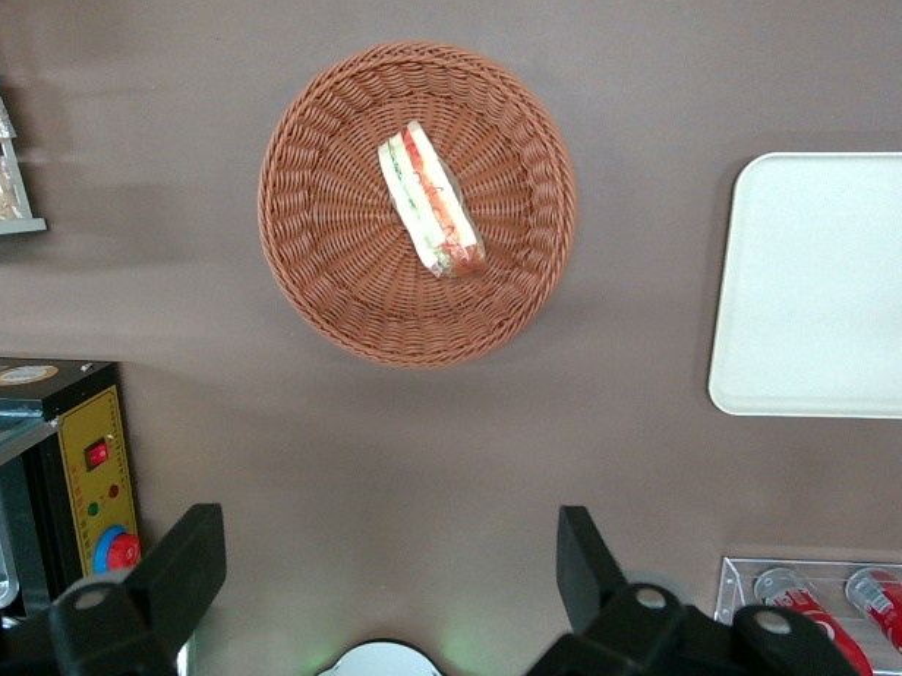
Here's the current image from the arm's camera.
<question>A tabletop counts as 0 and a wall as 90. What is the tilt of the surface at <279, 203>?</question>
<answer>57 deg</answer>
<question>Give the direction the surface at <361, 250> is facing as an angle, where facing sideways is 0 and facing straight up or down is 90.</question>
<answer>88 deg</answer>
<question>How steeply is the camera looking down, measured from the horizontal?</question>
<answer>74 deg</answer>
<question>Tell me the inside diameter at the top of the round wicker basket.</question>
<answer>275 mm</answer>
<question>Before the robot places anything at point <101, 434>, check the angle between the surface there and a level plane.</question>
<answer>88 deg</answer>
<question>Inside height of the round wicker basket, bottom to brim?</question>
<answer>47 mm</answer>
